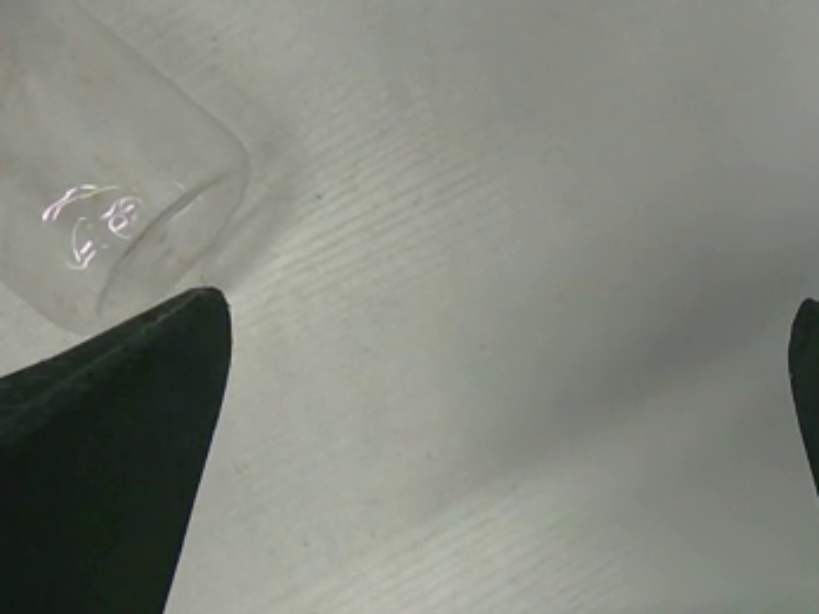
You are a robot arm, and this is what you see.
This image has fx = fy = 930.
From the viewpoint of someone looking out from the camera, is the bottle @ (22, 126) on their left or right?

left

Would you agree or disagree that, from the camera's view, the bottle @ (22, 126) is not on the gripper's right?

agree

